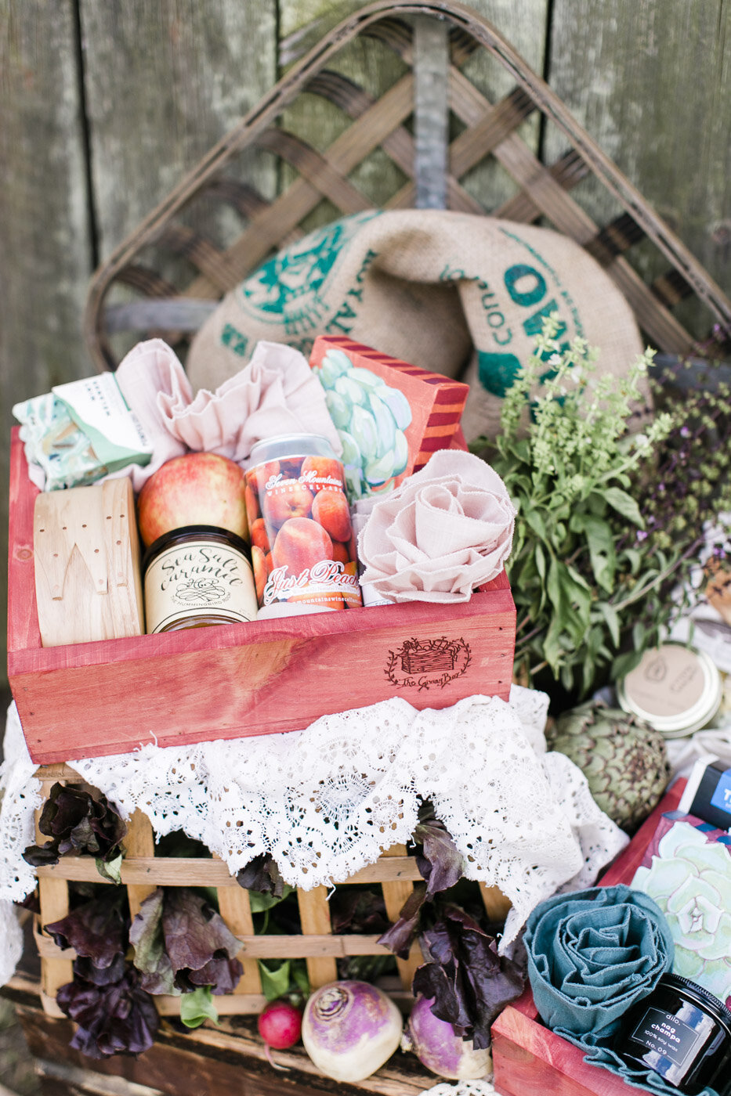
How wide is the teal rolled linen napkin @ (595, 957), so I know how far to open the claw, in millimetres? approx. 98 mm
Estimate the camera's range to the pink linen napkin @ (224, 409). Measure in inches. approx. 30.4 in
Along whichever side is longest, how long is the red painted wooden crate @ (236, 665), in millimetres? approx. 305 mm
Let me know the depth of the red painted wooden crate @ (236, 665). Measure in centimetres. approx. 65.1 cm
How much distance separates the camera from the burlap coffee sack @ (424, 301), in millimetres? approx. 925 mm
